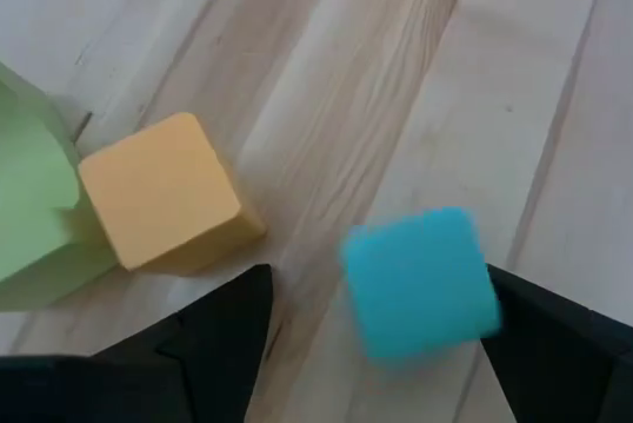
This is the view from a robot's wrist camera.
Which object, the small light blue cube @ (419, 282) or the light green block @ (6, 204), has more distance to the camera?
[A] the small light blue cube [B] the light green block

[B]

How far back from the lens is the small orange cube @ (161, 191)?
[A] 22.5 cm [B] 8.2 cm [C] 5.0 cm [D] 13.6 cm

[B]

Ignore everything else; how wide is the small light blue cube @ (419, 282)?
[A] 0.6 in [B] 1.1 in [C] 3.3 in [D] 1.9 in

[B]

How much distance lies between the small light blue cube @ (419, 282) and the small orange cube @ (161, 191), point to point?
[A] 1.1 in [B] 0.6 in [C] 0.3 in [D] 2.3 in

[D]

